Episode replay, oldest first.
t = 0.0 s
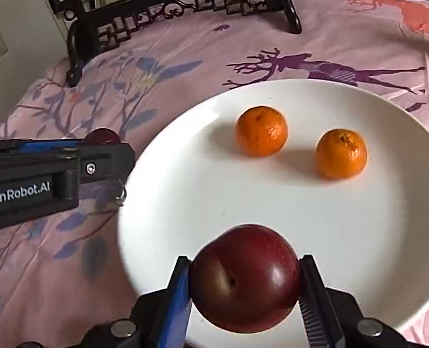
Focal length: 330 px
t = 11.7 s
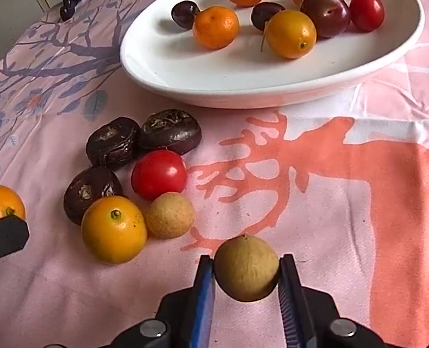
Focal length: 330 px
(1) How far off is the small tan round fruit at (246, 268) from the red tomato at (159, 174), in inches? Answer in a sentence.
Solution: Going straight from the red tomato at (159, 174) to the small tan round fruit at (246, 268) covers 3.6 inches.
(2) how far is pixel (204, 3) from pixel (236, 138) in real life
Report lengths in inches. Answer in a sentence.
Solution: The distance from pixel (236, 138) to pixel (204, 3) is 8.1 inches.
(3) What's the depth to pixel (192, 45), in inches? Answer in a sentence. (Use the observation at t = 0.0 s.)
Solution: Pixel (192, 45) lies at roughly 19.2 inches from the camera.
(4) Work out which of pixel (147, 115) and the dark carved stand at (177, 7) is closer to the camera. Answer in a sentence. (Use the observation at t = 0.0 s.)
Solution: The nearer to the camera, of pixel (147, 115) and the dark carved stand at (177, 7), is pixel (147, 115).
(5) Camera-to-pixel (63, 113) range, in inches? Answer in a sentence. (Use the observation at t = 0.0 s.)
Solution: Measured from the camera, pixel (63, 113) is 18.2 inches away.
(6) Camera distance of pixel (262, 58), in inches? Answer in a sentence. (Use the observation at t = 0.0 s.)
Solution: Pixel (262, 58) appears at a camera distance of 16.3 inches.
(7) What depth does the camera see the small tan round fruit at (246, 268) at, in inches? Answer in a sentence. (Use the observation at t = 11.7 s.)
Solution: Looking through the camera, the small tan round fruit at (246, 268) is about 4.2 inches away.
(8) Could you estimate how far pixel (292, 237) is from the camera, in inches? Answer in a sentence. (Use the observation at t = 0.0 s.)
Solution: The camera sees pixel (292, 237) at a depth of 9.2 inches.
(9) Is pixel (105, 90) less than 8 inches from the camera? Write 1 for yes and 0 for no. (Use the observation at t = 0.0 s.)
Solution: 0
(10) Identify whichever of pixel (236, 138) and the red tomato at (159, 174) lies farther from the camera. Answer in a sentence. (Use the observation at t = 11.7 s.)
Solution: Of pixel (236, 138) and the red tomato at (159, 174), the one with the larger depth is pixel (236, 138).
